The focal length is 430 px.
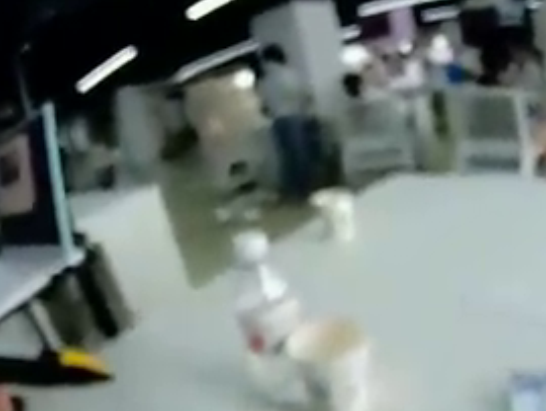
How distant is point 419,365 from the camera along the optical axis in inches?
16.30

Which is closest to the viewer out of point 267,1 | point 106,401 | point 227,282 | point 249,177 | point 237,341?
point 106,401

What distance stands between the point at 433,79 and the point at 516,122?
172.4cm

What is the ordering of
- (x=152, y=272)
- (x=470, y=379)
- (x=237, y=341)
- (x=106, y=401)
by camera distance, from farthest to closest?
(x=152, y=272) → (x=237, y=341) → (x=106, y=401) → (x=470, y=379)

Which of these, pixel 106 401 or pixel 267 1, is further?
pixel 267 1

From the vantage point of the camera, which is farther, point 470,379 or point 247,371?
point 247,371

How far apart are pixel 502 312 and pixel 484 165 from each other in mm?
1939

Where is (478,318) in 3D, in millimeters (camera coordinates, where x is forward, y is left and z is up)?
(464, -248, -128)

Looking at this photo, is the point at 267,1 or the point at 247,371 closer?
the point at 247,371

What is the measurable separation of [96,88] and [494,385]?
5.458 m

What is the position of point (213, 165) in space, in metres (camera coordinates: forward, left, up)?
(4.784, 0.660, 0.461)

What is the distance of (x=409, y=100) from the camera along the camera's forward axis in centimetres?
309.8

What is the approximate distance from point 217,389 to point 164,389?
0.073 metres

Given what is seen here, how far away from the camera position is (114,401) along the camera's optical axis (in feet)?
1.559

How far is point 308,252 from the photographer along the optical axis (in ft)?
2.620

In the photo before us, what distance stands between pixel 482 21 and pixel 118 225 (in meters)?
2.910

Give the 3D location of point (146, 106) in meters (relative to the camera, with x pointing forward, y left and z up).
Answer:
(5.251, 1.589, 1.304)

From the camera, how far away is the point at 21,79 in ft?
2.315

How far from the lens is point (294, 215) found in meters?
3.559

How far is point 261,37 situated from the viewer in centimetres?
531.9

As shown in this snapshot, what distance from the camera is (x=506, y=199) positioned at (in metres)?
0.824

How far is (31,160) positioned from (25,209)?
10.0 cm

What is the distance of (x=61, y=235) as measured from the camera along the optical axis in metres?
0.611
